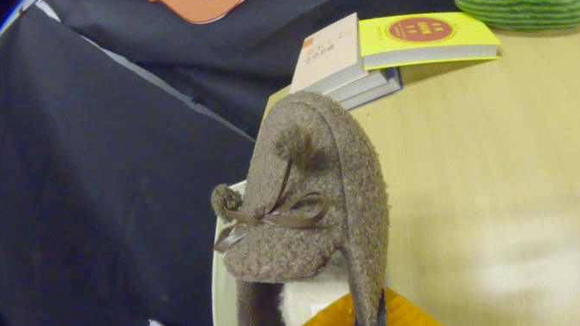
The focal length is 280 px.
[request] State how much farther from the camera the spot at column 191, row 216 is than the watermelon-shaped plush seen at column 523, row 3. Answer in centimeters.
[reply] ~72.3 cm
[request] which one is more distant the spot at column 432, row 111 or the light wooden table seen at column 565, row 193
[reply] The spot at column 432, row 111
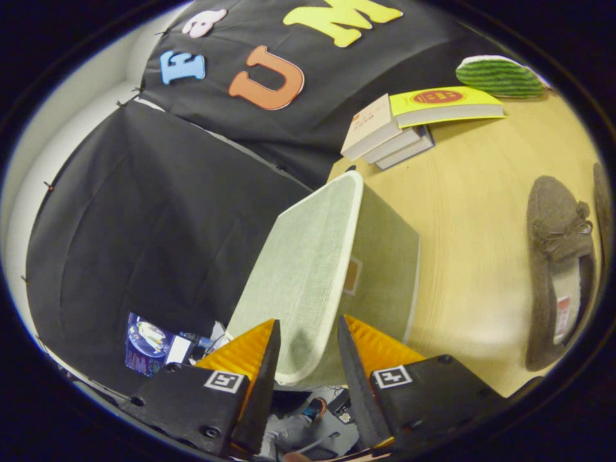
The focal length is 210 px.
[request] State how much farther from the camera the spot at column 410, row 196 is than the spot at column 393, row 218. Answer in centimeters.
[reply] ~13.7 cm
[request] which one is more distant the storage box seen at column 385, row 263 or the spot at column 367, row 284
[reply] The storage box seen at column 385, row 263
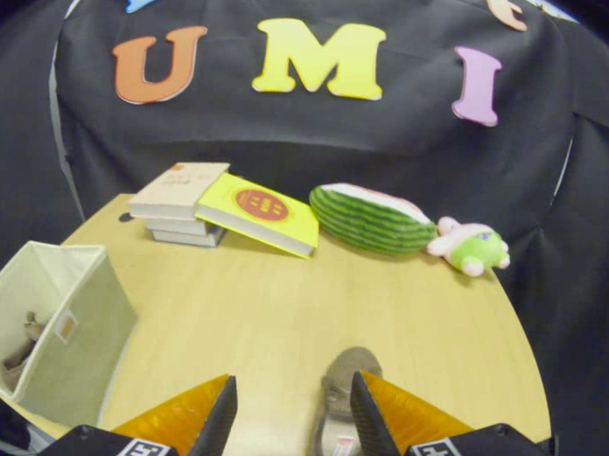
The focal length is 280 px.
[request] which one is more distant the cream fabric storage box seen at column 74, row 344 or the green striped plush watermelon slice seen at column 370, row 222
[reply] The green striped plush watermelon slice
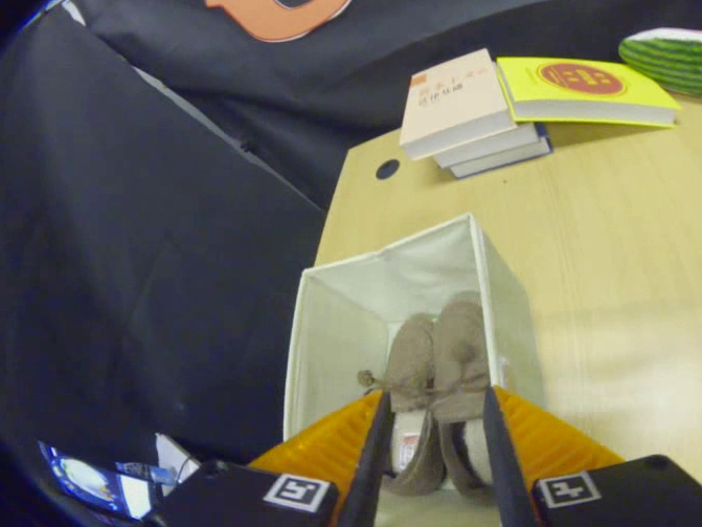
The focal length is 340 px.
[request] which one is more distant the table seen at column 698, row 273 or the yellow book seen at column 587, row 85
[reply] The yellow book
